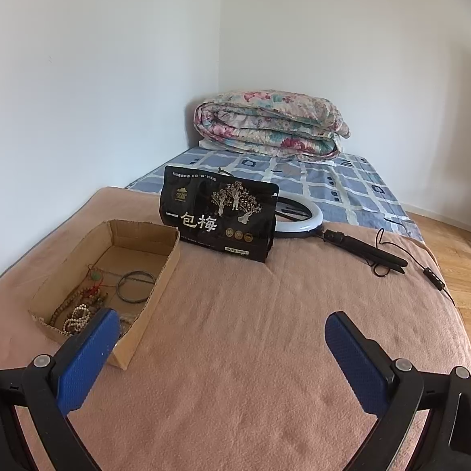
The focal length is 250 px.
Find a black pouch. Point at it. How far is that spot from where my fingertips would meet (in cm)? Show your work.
Where the fingertips would meet: at (222, 305), depth ≈ 12.9 cm
Black pouch: at (219, 212), depth ≈ 47.0 cm
Ahead = object depth - fingertip depth = 47.0 - 12.9 = 34.1 cm
Right of the fingertips ≈ -0.3 cm
Down from the fingertips ≈ -8.3 cm
Straight-line distance = sqrt(ahead^2 + right^2 + down^2) = sqrt(34.1^2 + (-0.3)^2 + (-8.3)^2) = 35.1 cm
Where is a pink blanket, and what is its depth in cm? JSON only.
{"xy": [232, 387], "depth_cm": 26.5}
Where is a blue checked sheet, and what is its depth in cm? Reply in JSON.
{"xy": [344, 187], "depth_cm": 85.6}
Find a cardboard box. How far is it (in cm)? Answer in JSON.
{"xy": [116, 246], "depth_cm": 48.5}
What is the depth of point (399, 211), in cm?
73.1
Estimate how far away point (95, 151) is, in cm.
63.0
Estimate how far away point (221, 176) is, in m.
0.45
